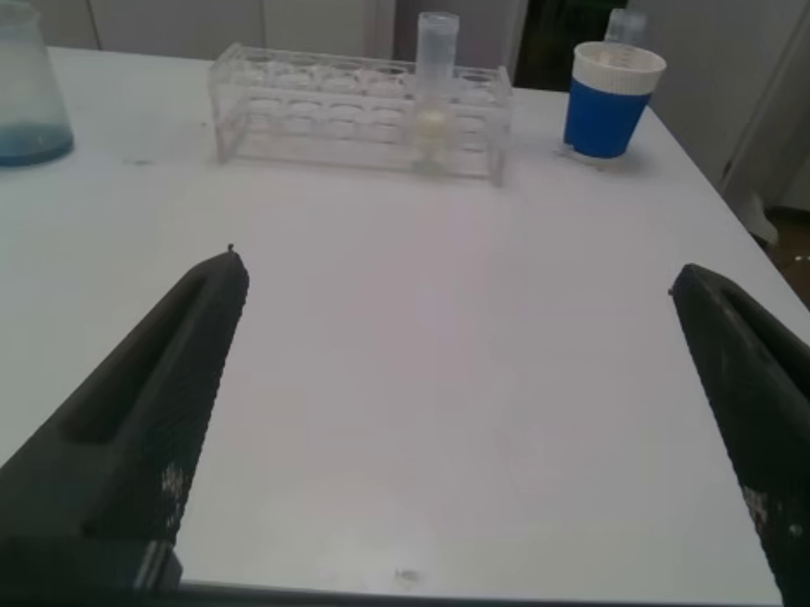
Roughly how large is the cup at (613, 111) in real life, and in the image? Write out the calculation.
Actual span ≈ 9.8 cm
Edges: (607, 158), (622, 43)
Span in the image = √((622 - 607)² + (158 - 43)²) = 116 px
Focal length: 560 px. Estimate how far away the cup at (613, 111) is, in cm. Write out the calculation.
Depth = focal length × actual span / span in the image = 560 × 9.8 / 116 = 47.3 cm
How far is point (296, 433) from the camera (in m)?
0.270
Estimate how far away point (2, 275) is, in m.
0.340
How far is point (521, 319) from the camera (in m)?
0.347
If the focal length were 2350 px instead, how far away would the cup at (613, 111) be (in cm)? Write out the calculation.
Depth = focal length × actual span / span in the image = 2350 × 9.8 / 116 = 198.5 cm
